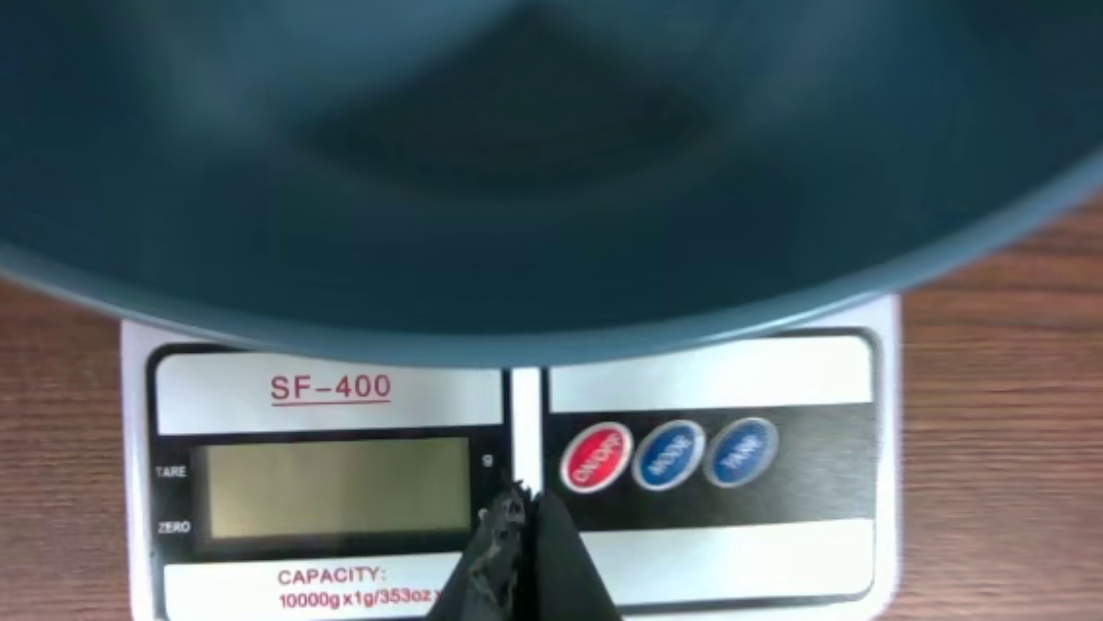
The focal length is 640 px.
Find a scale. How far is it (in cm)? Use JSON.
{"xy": [319, 467], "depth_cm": 12.1}
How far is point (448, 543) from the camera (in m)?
0.123
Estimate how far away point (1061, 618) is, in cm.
14.5
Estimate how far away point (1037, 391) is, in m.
0.151
